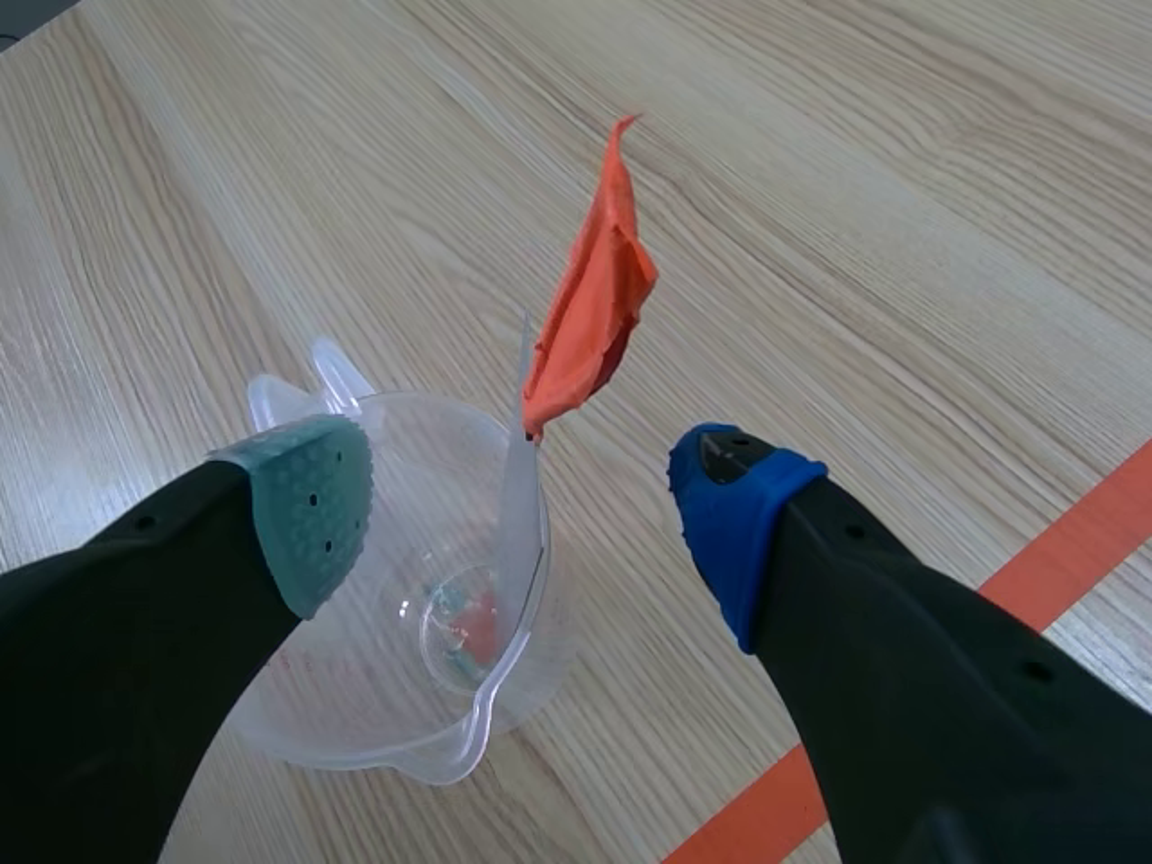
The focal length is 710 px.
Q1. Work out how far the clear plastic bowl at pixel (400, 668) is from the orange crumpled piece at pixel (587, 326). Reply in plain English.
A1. Around 20 centimeters.

